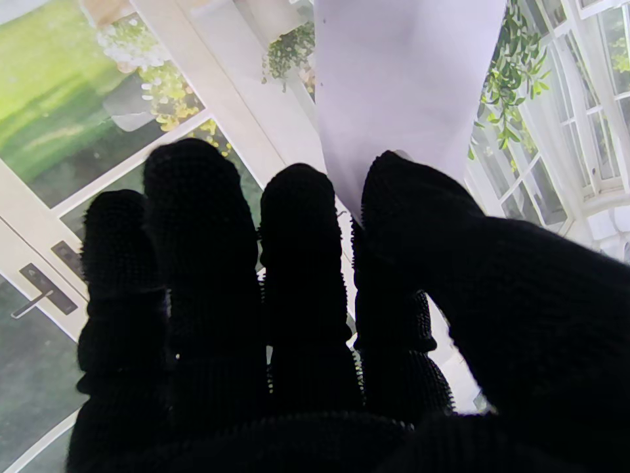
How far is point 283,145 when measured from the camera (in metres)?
0.49

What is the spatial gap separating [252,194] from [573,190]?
746 mm

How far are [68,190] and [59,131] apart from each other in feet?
0.21

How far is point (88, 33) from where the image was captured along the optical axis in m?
0.36

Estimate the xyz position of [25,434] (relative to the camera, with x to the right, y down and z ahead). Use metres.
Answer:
(-0.355, 0.243, 0.410)

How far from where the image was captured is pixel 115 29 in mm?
375

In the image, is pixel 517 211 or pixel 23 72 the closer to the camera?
pixel 23 72

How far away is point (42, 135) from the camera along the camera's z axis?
0.36m

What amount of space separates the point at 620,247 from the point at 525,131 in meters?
0.48

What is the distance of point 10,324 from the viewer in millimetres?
380

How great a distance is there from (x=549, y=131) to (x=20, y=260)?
3.093ft

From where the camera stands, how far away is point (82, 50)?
363 millimetres

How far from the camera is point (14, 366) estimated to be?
0.39m

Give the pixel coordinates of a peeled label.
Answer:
(404, 85)

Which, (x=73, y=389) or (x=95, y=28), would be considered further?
(x=73, y=389)

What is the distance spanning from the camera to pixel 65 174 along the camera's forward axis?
37.8 cm

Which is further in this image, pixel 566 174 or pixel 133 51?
pixel 566 174

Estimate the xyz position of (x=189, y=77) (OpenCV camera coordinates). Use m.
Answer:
(-0.152, -0.192, 0.419)
